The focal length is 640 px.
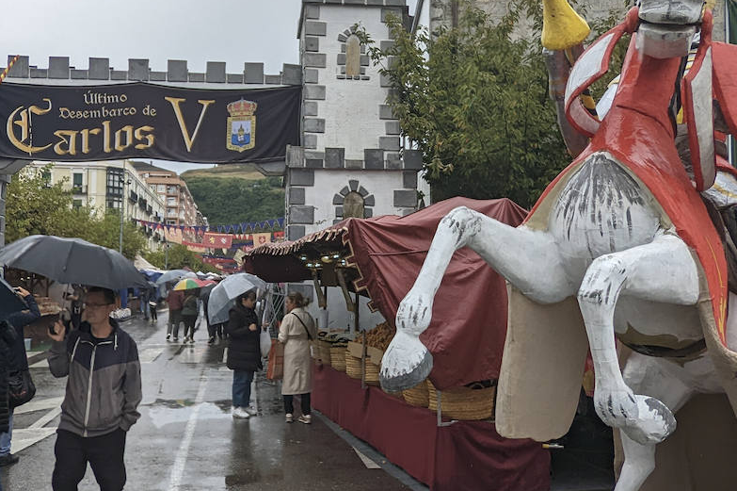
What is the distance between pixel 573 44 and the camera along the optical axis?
4.07 metres

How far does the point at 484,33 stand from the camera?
13054 millimetres

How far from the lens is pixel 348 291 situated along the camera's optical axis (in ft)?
35.7

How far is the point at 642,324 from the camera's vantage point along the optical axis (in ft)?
12.4

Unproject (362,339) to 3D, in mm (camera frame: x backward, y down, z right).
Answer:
(-8189, 1216, -92)

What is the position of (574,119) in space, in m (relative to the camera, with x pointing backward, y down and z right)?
(-4.23, -0.76, 1.25)

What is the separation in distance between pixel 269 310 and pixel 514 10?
949 cm

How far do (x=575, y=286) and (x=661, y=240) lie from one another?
526mm

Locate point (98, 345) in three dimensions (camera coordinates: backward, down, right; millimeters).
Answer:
(-4363, 714, -1936)

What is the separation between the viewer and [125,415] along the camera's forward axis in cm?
439

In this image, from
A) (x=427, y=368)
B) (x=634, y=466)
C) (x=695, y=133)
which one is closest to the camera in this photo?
(x=427, y=368)

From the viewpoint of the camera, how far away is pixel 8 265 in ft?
14.4

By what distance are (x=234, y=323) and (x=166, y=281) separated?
1635 cm

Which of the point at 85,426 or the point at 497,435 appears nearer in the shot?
the point at 85,426

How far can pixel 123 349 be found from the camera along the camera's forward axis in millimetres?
4446

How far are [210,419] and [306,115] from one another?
268 inches

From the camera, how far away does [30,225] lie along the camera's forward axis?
24790 millimetres

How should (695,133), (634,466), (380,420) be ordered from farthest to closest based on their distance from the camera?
(380,420) → (634,466) → (695,133)

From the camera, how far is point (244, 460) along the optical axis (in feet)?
23.8

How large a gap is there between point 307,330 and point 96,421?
5186 mm

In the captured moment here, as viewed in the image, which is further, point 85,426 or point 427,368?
point 85,426

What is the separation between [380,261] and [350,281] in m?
4.38
